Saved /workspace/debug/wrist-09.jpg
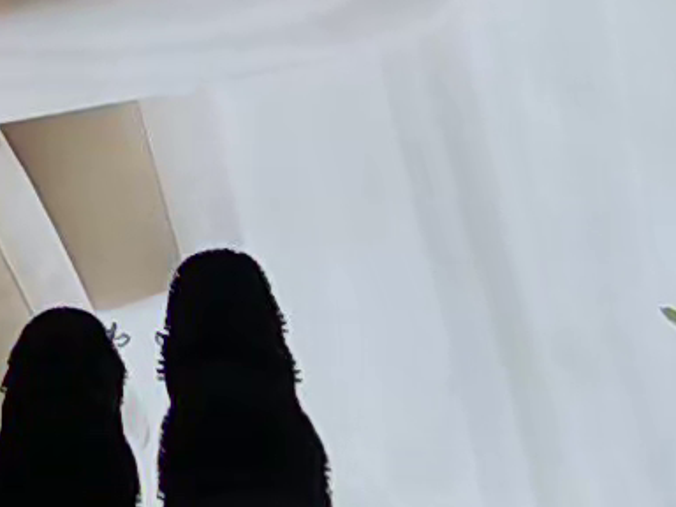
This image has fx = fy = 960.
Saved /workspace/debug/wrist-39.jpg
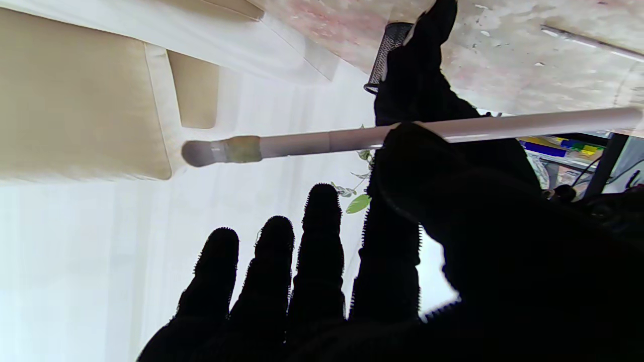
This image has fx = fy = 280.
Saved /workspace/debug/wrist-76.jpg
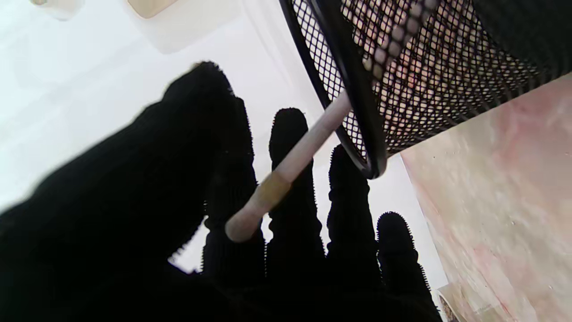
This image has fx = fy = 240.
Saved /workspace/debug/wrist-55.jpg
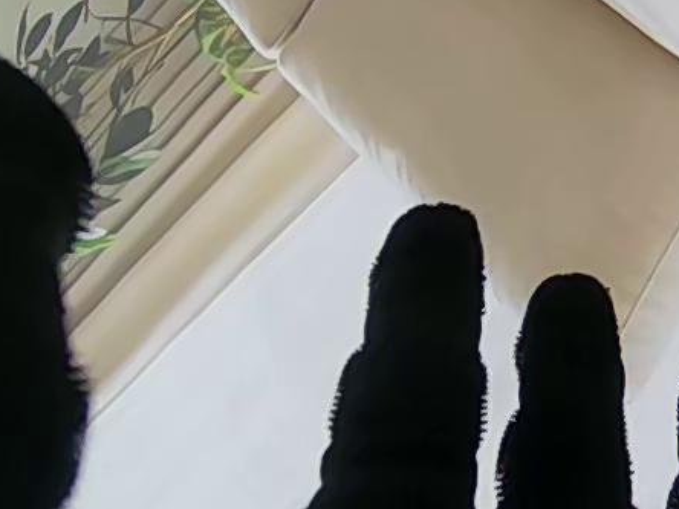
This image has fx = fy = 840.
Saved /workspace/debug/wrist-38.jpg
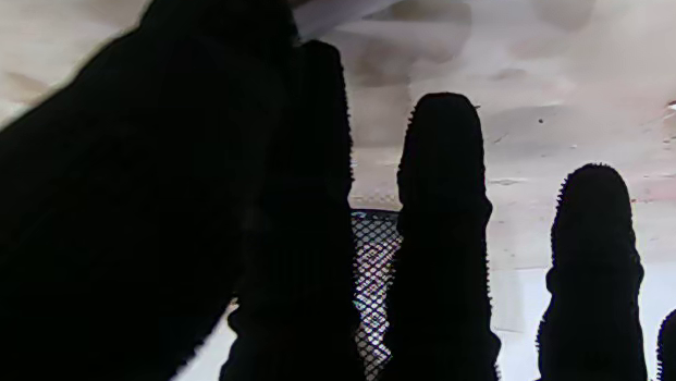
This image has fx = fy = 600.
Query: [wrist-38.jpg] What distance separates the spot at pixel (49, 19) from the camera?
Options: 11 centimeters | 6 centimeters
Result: 11 centimeters
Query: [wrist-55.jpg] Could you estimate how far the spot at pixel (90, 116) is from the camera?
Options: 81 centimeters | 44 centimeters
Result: 81 centimeters
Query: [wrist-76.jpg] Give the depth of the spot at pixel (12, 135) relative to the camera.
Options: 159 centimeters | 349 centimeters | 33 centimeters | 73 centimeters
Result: 33 centimeters
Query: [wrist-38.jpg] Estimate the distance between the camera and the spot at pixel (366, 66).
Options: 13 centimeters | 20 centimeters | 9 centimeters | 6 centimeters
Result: 13 centimeters
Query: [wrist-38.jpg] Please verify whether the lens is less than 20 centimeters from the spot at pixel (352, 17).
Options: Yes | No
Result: Yes
